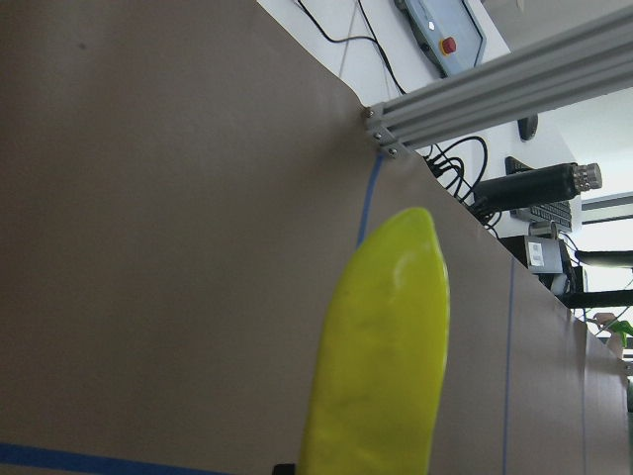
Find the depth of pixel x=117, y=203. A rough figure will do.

~31 centimeters

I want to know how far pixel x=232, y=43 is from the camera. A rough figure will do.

~40 centimeters

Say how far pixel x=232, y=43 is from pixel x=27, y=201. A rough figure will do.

~22 centimeters

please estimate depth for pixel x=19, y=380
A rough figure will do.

~26 centimeters

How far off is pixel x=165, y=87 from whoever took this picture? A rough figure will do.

~35 centimeters

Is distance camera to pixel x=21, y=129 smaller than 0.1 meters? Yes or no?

no

